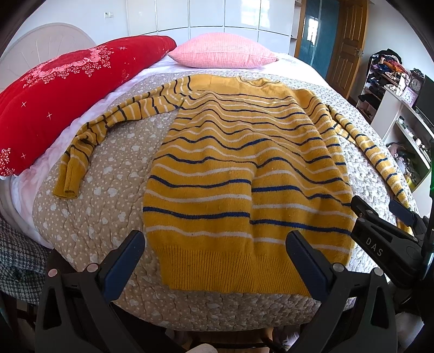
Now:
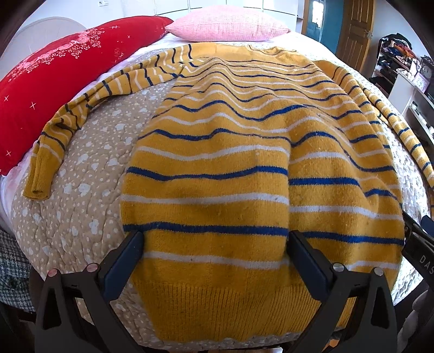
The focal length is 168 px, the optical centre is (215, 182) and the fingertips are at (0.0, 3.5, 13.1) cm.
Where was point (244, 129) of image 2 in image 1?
[225, 157]
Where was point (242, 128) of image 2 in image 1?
[224, 156]
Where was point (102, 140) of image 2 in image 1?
[123, 157]
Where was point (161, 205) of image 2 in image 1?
[171, 202]
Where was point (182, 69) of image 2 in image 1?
[183, 102]
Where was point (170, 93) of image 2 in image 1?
[174, 123]
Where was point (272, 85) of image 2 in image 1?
[251, 119]
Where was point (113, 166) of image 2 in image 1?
[134, 178]
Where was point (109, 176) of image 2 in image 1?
[132, 184]
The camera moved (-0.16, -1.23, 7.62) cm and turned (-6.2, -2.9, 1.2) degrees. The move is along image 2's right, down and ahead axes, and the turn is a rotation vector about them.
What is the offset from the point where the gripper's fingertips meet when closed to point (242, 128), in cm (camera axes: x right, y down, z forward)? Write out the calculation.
Same point in image 1: (224, 156)
Lens distortion: too large to triangulate
Estimated depth ≈ 14.1 cm
Right of the camera ≈ 2.4 cm
Down from the camera ≈ -4.8 cm
Offset = (right, down, depth) − fingertips = (2.4, -4.8, 14.1) − (0.0, 3.5, 13.1) = (2.4, -8.3, 1.0) cm
Between the fingers? no
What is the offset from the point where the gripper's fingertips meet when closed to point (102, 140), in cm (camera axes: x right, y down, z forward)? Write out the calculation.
Same point in image 1: (123, 157)
Lens distortion: too large to triangulate
Estimated depth ≈ 16.8 cm
Right of the camera ≈ -13.9 cm
Down from the camera ≈ -5.2 cm
Offset = (right, down, depth) − fingertips = (-13.9, -5.2, 16.8) − (0.0, 3.5, 13.1) = (-13.9, -8.7, 3.7) cm
Between the fingers? no
